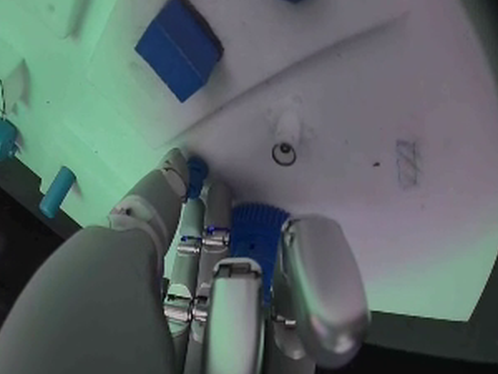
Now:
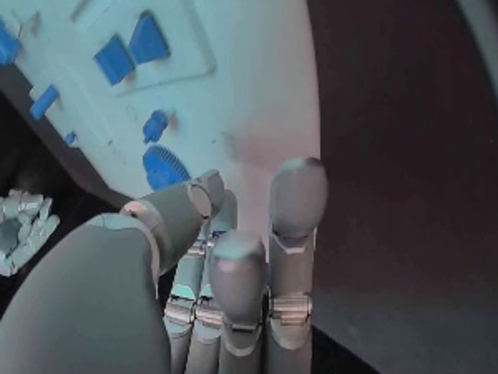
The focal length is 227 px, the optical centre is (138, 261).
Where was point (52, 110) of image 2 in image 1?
[69, 200]
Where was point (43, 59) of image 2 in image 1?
[46, 135]
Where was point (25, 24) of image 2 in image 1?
[8, 85]
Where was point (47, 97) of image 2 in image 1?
[59, 184]
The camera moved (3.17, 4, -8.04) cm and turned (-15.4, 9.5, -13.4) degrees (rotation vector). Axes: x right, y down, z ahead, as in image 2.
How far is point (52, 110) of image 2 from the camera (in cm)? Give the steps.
Match in image 1: (69, 200)
Lens distortion: too large to triangulate
Depth by eye ≈ 31.2 cm
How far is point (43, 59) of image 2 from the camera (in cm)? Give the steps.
Match in image 1: (46, 135)
Lens distortion: too large to triangulate
Depth by eye ≈ 21.4 cm
